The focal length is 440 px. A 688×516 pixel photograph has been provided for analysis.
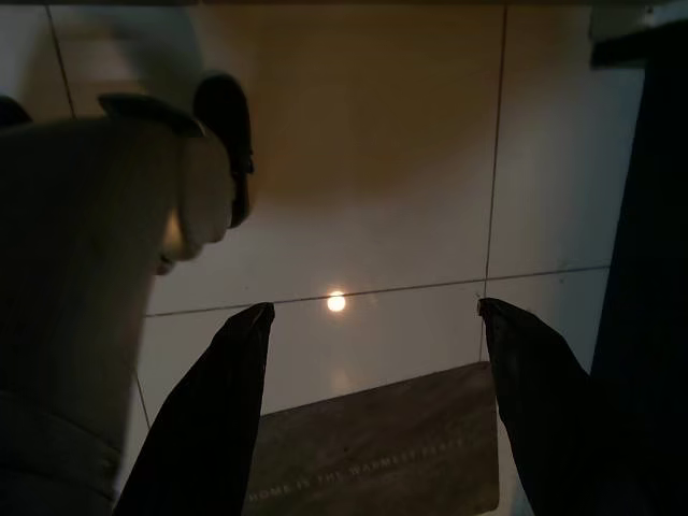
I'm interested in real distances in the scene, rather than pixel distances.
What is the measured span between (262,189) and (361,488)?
54.7 centimetres

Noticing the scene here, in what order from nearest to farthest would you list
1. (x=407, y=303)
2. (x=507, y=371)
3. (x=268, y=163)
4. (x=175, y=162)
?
(x=507, y=371) → (x=175, y=162) → (x=268, y=163) → (x=407, y=303)

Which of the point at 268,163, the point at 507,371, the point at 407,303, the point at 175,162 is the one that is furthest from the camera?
the point at 407,303

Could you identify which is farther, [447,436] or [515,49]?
[447,436]

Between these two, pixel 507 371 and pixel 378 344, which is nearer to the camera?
pixel 507 371

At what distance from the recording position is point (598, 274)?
0.707 metres

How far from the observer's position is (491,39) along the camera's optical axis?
0.567 metres

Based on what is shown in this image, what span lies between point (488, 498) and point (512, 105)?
70.3cm

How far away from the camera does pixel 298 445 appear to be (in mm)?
716

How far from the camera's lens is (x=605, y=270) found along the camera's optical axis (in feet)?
2.312

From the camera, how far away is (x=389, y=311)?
0.672m

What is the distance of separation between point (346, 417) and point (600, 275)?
0.478 metres

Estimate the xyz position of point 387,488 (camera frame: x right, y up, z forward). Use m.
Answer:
(0.076, -0.421, 0.765)

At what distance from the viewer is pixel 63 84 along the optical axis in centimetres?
49.9

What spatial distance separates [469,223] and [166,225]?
0.530m

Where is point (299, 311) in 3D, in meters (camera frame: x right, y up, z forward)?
(-0.067, -0.090, 0.647)

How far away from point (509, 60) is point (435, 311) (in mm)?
373

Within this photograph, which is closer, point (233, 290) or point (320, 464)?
point (233, 290)

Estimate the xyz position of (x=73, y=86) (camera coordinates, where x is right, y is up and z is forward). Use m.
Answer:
(-0.313, 0.190, 0.500)

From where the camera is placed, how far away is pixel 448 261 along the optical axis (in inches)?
26.04

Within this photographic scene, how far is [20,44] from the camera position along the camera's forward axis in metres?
0.482

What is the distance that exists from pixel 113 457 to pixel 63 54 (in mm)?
532

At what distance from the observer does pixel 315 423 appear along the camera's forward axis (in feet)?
2.328
